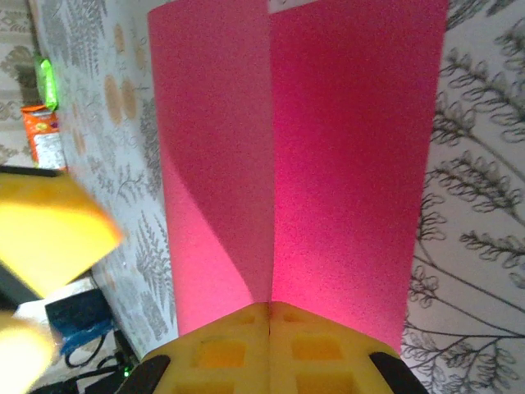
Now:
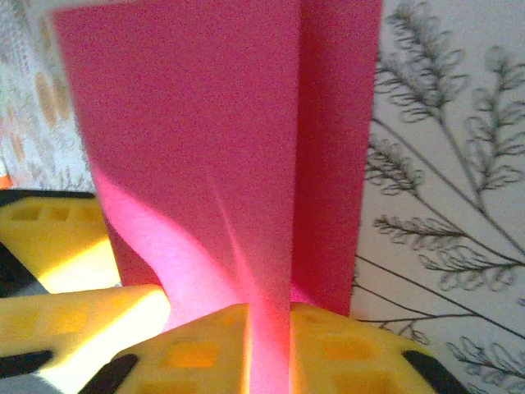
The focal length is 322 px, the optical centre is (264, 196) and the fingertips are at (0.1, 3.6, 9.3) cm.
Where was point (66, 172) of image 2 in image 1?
[126, 168]
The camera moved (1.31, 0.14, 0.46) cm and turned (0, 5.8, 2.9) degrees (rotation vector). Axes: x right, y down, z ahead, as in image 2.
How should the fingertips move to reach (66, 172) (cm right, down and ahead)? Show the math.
In image 1: (126, 168)
Lens distortion: small, but there's too little parallax to triangulate reliably
Depth by eye ≈ 25.2 cm
Right of the camera ≈ -15.8 cm
Down from the camera ≈ -1.9 cm
Offset = (right, down, depth) − fingertips = (-15.8, -1.9, 25.2) − (0.1, 3.6, 9.3) = (-15.9, -5.5, 15.9) cm
Between the fingers? no
